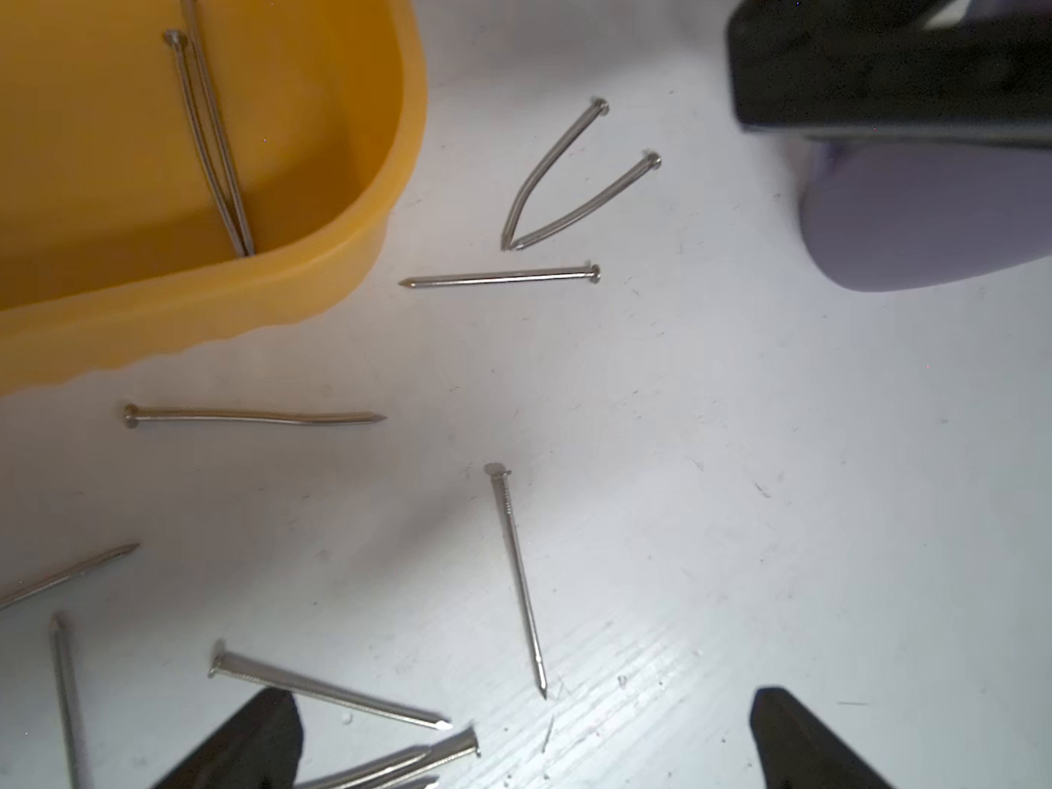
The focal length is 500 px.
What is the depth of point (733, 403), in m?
0.208
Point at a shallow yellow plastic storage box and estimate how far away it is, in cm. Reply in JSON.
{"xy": [30, 255], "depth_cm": 14.9}
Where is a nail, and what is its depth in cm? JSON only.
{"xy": [589, 271], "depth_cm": 19.6}
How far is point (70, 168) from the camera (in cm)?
15.4
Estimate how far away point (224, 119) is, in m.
0.166
